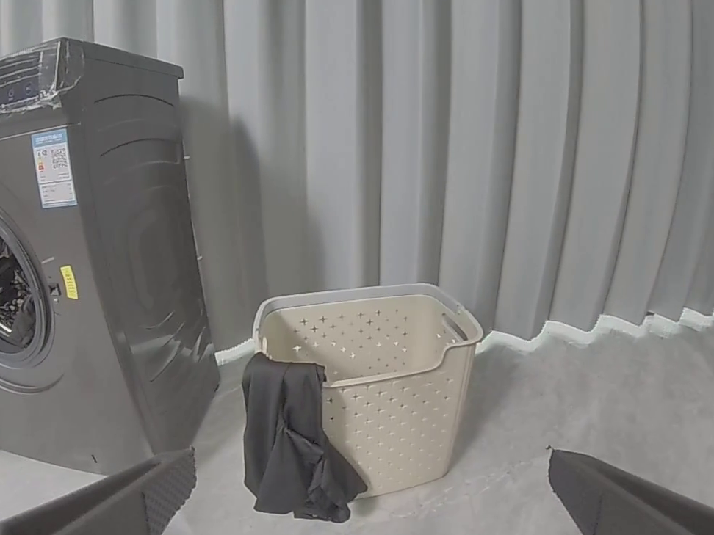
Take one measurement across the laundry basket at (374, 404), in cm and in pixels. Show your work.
Physical span ≈ 42.0 cm
Edges: (363, 288), (384, 492)
Span in the image = √((384 - 363)² + (492 - 288)²) = 205 px
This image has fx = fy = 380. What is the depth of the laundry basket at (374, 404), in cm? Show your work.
Depth = focal length · physical span / span in the image = 380 · 42.0 / 205 = 77.9 cm
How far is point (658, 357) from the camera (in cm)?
108.9
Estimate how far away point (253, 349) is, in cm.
120.7
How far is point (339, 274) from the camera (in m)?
1.117
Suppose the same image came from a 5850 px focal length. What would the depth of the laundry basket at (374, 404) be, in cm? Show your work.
Depth = focal length · physical span / span in the image = 5850 · 42.0 / 205 = 1198.5 cm
